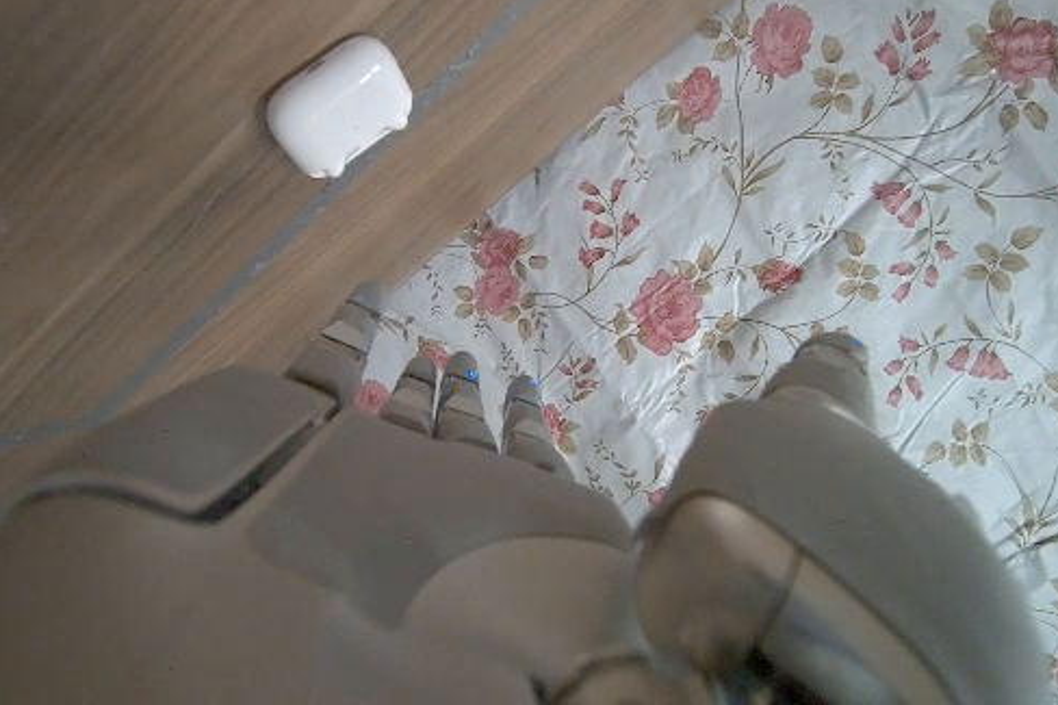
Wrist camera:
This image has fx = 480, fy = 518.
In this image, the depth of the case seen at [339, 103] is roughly 20 cm.
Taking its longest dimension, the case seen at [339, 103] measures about 6 cm.
